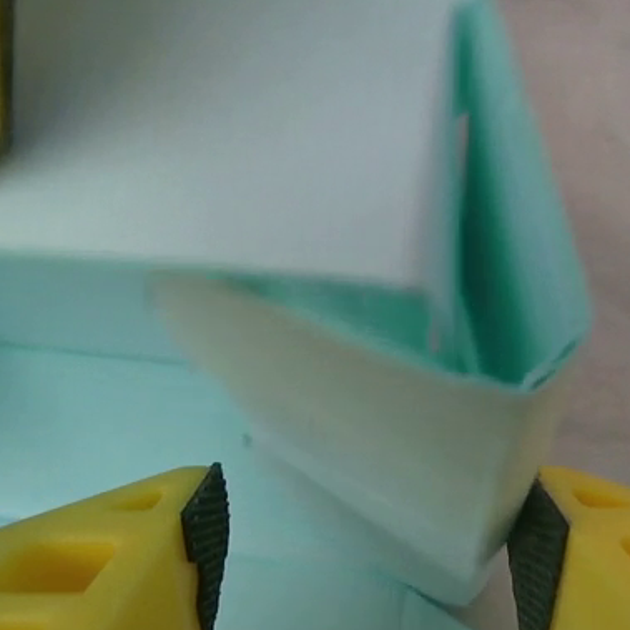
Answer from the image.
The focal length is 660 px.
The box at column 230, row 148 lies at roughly 55 millimeters from the camera.
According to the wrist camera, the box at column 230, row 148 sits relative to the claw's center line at 56 millimeters up.
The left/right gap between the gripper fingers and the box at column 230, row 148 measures 12 millimeters to the left.
